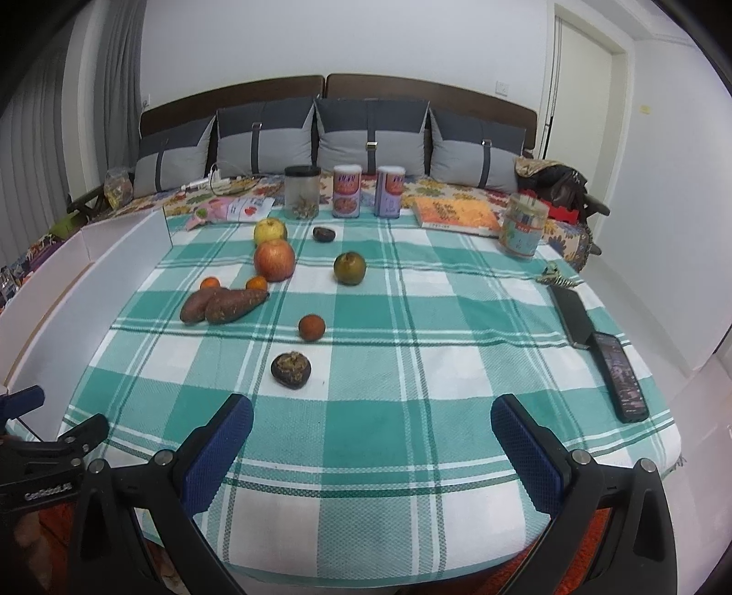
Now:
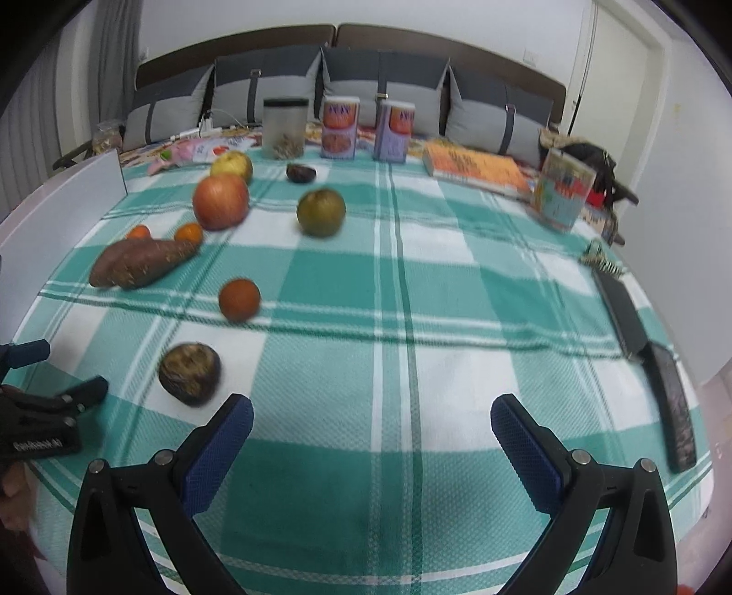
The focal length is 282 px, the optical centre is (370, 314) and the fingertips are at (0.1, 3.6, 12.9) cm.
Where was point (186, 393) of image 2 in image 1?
[294, 379]
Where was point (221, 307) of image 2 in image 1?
[300, 333]
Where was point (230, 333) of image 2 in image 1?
[309, 347]
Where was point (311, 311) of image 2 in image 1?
[355, 332]
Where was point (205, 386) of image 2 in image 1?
[303, 375]
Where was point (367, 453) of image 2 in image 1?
[399, 402]
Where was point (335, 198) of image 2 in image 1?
[359, 259]
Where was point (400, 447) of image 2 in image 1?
[417, 397]
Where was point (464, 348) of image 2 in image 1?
[448, 346]
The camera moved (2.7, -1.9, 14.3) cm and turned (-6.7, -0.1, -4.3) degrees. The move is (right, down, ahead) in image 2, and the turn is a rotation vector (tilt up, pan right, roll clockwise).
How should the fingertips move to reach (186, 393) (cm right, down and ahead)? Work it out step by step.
In image 1: (294, 379)
Lens distortion: too large to triangulate
Depth ≈ 13.2 cm
Right of the camera ≈ -10.6 cm
Down from the camera ≈ 4.5 cm
Offset = (right, down, depth) - fingertips = (-10.6, 4.5, 13.2) - (0.1, 3.6, 12.9) = (-10.7, 0.9, 0.3) cm
Between the fingers? no
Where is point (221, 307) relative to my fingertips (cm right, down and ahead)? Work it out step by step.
In image 1: (300, 333)
Lens distortion: too large to triangulate
Depth ≈ 18.0 cm
Right of the camera ≈ -10.6 cm
Down from the camera ≈ -0.5 cm
Offset = (right, down, depth) - fingertips = (-10.6, -0.5, 18.0) - (0.1, 3.6, 12.9) = (-10.7, -4.1, 5.1) cm
Between the fingers? no
